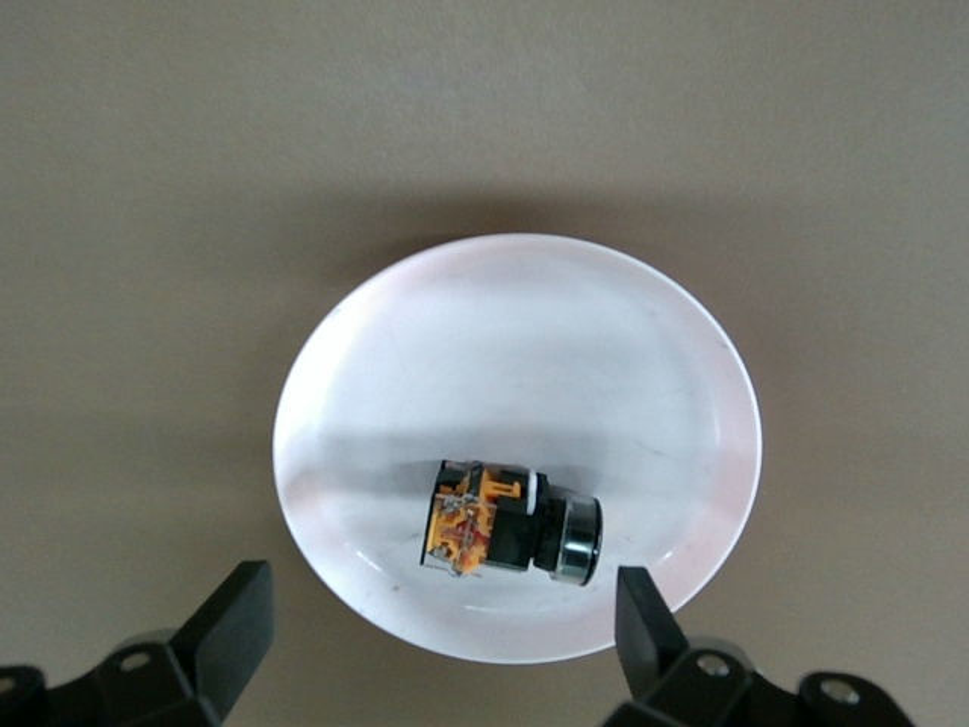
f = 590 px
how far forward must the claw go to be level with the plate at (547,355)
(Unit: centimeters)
7.1 centimetres
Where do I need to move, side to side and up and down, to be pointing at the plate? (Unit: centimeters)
Right: 3.4 centimetres, up: 5.6 centimetres
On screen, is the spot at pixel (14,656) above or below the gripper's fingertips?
Below
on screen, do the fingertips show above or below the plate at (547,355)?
Below
